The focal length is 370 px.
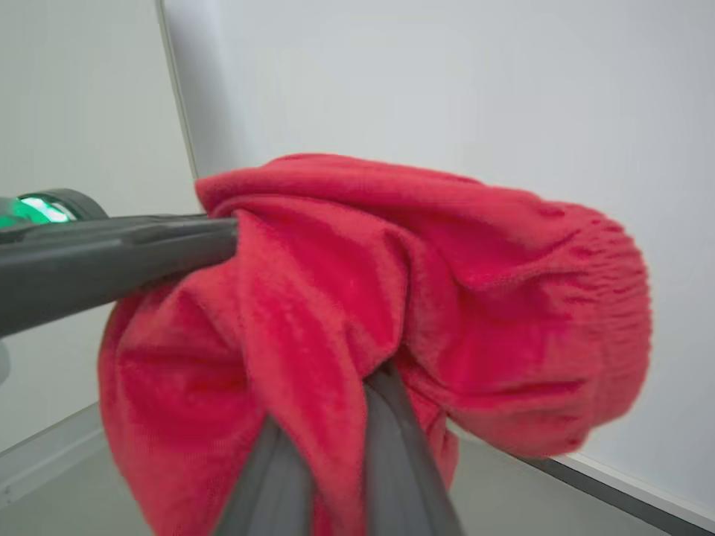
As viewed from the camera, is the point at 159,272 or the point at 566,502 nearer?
the point at 159,272

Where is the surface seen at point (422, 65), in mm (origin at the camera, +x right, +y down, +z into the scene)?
(90, -289, 541)

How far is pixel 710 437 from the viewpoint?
0.448m

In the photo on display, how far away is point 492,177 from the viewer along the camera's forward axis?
526mm

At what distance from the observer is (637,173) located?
1.378 feet

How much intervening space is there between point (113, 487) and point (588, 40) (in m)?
0.945

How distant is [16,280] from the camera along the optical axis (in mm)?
75

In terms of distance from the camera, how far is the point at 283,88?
0.735 metres

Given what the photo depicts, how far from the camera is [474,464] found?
65.3cm

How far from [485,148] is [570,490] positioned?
1.894 feet

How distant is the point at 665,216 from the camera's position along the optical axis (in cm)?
41.4

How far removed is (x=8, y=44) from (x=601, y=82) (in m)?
0.814

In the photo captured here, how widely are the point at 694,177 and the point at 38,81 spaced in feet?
2.969

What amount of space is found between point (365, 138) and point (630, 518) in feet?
2.477

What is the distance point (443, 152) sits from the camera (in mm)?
563

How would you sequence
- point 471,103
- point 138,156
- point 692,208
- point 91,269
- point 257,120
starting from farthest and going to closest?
point 257,120, point 138,156, point 471,103, point 692,208, point 91,269

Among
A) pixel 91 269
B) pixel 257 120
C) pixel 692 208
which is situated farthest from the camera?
pixel 257 120

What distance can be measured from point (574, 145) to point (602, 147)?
31 millimetres

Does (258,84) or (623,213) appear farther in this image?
(258,84)

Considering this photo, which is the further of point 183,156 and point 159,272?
point 183,156

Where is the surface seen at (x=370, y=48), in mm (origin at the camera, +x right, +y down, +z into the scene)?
(17, -340, 585)

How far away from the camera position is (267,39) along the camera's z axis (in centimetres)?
71.5

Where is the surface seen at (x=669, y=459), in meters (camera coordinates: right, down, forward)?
(0.446, 0.273, 0.491)
